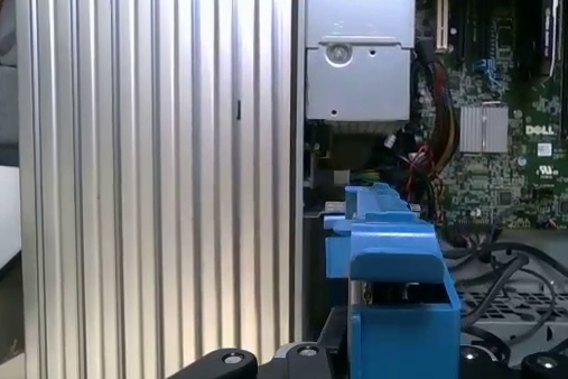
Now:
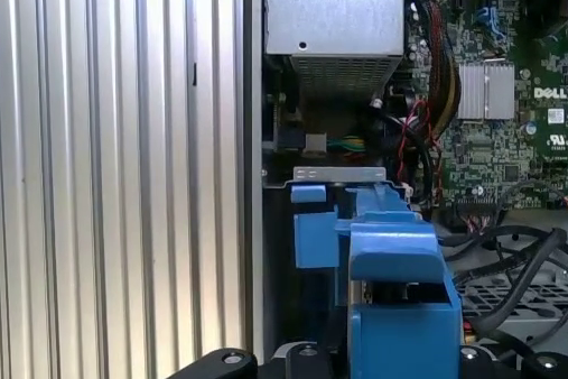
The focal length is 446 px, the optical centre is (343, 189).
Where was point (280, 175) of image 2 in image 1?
[315, 207]
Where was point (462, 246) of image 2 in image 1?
[462, 258]
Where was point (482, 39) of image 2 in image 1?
[481, 84]
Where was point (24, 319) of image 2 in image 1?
[97, 312]
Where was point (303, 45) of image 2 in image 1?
[334, 112]
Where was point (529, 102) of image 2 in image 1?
[521, 138]
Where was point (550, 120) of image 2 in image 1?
[539, 153]
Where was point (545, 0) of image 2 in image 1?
[531, 58]
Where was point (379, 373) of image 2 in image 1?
moved
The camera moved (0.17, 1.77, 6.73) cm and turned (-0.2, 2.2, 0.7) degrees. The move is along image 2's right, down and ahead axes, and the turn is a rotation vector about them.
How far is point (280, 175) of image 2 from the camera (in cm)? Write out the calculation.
In image 1: (315, 207)
Lens distortion: small
With the camera's turn undone = (315, 207) rotated by (0.2, -2.2, -0.7) degrees = (298, 206)
Disparity in y = 206 - 175 = 31 px
Pixels from centre = 206 - 189 = 17 px
Depth = (focal length * move down - pixels from centre * move ahead) / disparity = (446 * 1.77 - 17 * 6.73) / 31 = (789.42 - 114.41) / 31 = 675.01 / 31 = 21.8 cm
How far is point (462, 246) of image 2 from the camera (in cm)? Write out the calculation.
In image 1: (462, 258)
Lens distortion: small
With the camera's turn undone = (462, 258) rotated by (0.2, -2.2, -0.7) degrees = (445, 254)
Disparity in x = 445 - 462 = -17 px
Pixels from centre = 445 - 343 = 102 px
Depth = (focal length * move right - pixels from centre * move ahead) / disparity = (446 * 0.17 - 102 * 6.73) / (-17) = (75.82 - 686.46) / (-17) = -610.64 / (-17) = 35.9 cm
